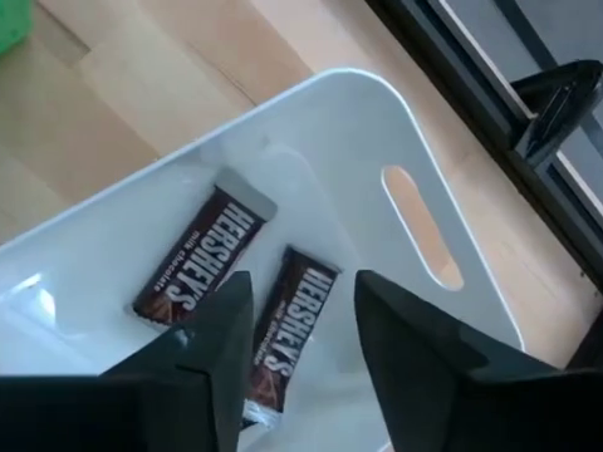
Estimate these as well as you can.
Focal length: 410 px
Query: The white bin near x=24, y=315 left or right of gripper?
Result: Left.
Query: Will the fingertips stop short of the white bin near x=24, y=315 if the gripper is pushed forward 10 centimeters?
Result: No.
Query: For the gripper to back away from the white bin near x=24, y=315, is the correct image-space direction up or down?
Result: Up.
